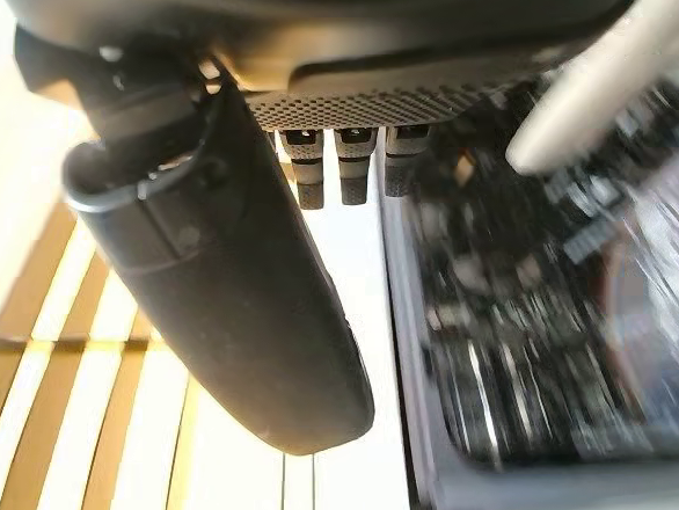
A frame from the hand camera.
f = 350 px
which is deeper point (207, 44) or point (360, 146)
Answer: point (360, 146)
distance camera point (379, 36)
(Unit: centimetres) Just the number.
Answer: 4.8
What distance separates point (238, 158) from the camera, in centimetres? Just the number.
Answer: 5.4
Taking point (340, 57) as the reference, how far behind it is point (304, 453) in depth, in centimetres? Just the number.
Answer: 3.7
